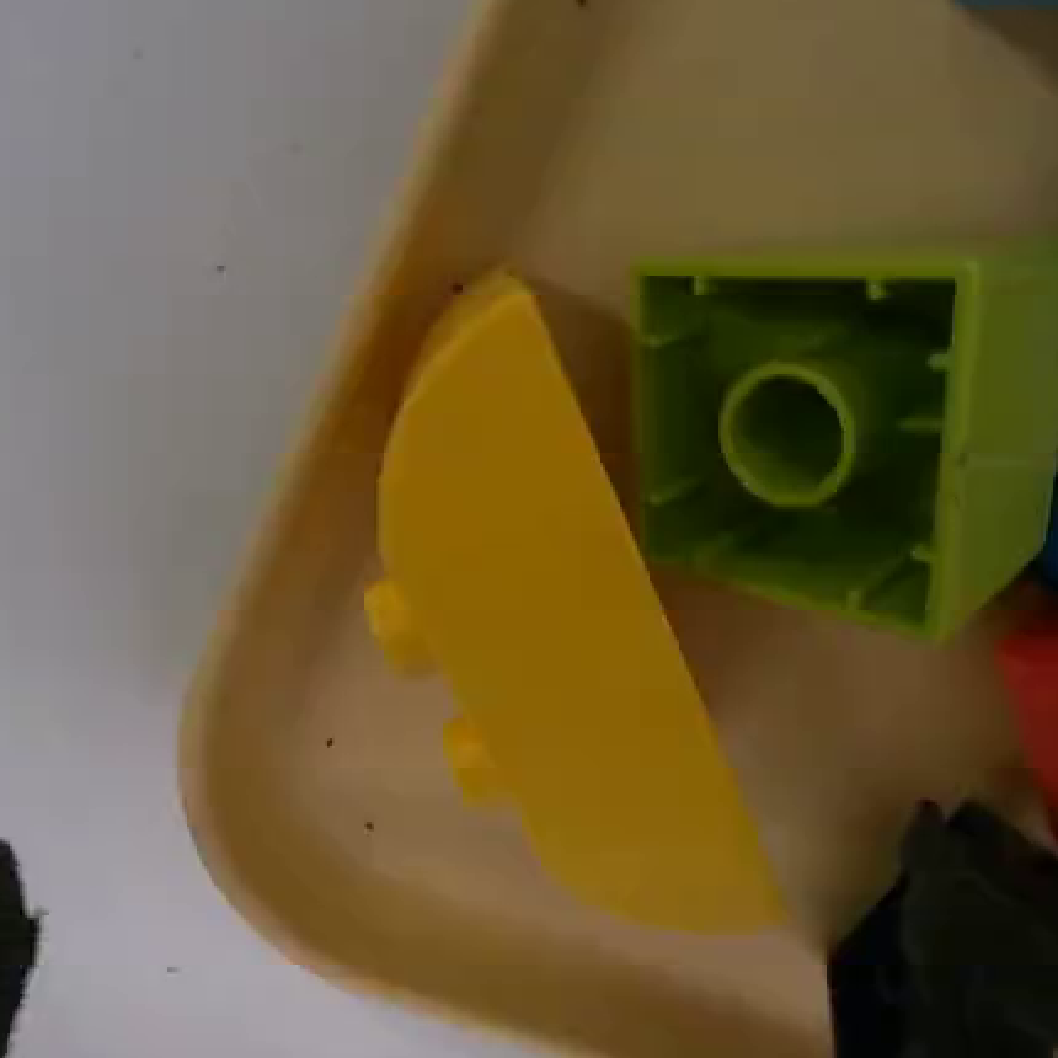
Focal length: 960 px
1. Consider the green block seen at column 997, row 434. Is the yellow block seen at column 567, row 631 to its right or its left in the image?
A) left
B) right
A
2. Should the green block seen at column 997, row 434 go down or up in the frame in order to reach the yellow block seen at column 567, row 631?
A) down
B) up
A
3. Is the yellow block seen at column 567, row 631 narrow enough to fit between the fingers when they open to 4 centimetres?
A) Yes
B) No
A
